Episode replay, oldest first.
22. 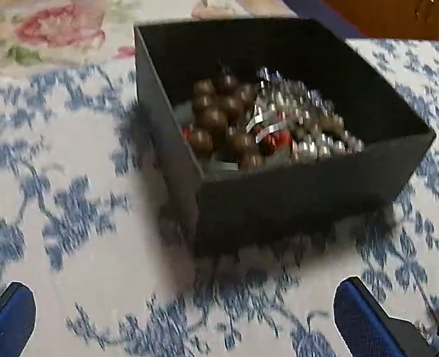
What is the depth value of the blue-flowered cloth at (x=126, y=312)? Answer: 0.15 m
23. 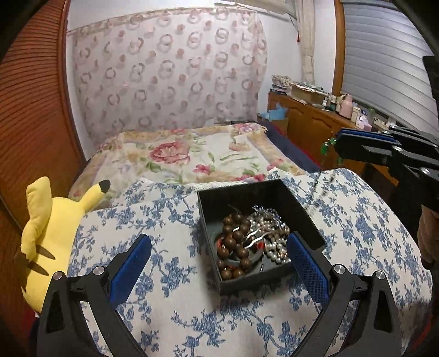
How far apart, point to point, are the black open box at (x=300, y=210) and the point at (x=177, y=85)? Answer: 1.92 m
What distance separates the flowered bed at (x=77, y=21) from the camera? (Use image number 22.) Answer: 0.92 m
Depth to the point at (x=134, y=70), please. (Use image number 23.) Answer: 1.34 m
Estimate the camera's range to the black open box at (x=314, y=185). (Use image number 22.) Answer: 0.16 m
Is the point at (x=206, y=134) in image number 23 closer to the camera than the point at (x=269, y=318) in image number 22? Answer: no
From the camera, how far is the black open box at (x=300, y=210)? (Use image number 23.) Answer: 0.21 m
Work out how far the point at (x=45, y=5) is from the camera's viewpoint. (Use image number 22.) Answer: 0.99 m
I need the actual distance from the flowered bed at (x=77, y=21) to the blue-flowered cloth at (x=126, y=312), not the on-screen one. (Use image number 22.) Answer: 0.98 m
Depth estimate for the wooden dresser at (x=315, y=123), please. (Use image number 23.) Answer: 1.38 m
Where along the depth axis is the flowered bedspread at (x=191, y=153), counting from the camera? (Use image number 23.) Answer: 1.00 m
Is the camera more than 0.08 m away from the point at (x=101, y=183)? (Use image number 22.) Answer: yes
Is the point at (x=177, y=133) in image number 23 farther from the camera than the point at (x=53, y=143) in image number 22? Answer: yes
